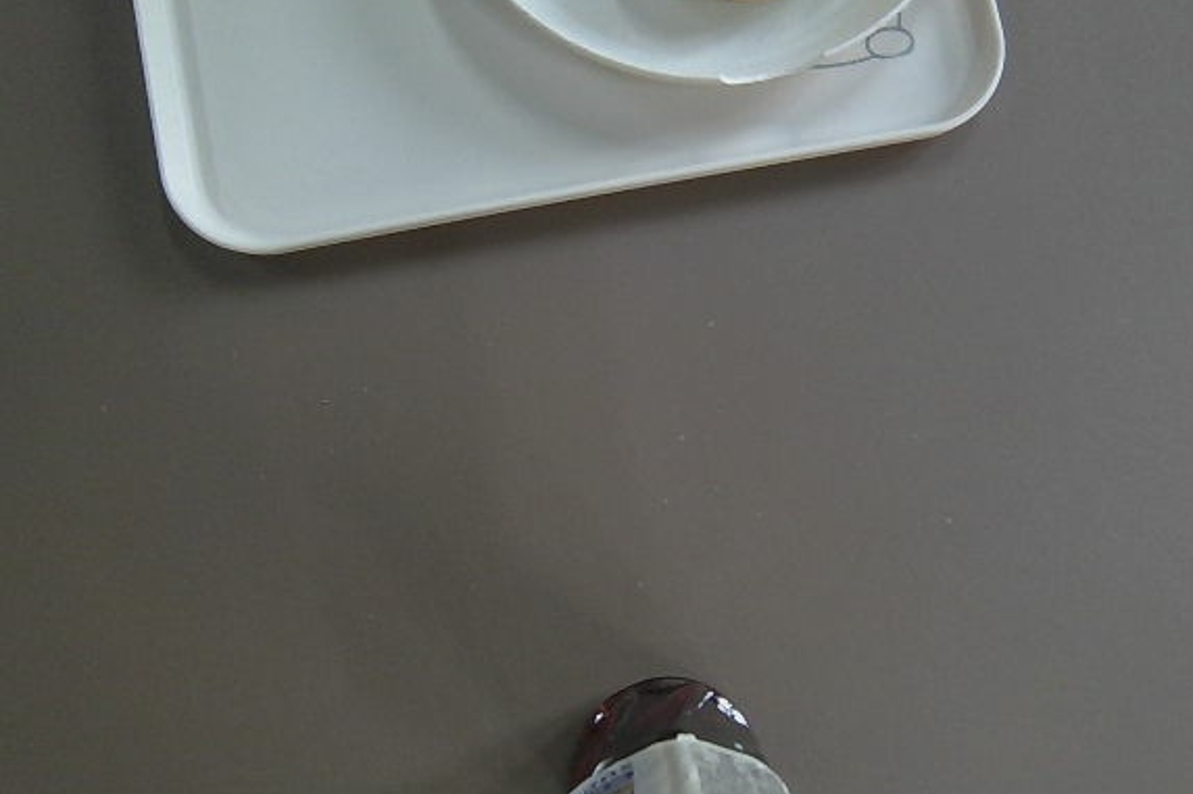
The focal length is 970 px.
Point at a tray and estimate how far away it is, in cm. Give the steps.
Location: (345, 92)
Edges: (149, 100), (985, 100)
Apparent size = 985 − 149 = 836 px
Physical size ≈ 30.3 cm
Distance from the camera = focal length × physical size / apparent size = 970 × 30.3 / 836 = 35.2 cm
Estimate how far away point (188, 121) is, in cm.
34.9
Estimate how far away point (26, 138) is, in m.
0.35
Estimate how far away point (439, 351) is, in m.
0.35
